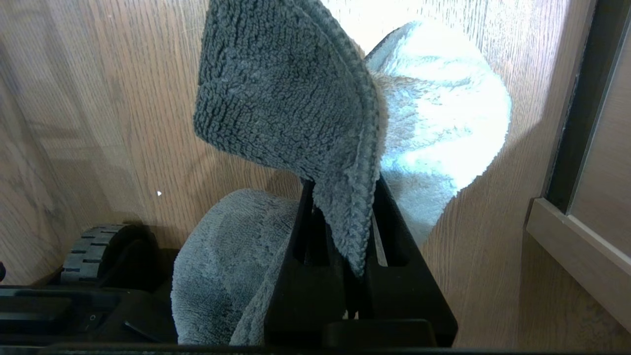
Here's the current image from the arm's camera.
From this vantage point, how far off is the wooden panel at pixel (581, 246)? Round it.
16 inches

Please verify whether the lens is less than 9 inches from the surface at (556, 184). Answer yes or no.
no

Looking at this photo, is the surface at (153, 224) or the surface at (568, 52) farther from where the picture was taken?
the surface at (153, 224)

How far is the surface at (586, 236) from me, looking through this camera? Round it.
16 inches

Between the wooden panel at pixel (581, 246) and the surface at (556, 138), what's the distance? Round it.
6 inches

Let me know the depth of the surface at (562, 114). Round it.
18 inches

